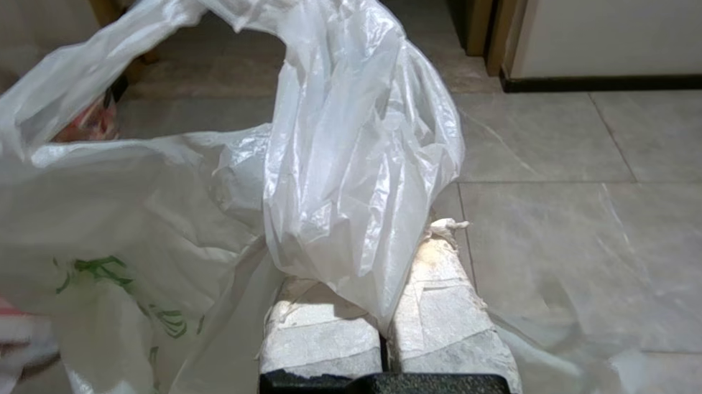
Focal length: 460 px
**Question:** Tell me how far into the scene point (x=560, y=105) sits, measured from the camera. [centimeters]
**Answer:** About 132.8 centimeters.

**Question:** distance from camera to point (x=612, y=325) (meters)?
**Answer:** About 0.881 meters.

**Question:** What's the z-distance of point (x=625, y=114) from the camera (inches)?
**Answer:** About 50.9 inches.

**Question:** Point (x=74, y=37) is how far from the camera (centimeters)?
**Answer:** About 126.8 centimeters.

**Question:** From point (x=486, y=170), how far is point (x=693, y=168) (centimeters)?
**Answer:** About 47.7 centimeters.

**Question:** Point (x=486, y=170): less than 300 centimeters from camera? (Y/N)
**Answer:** Y.

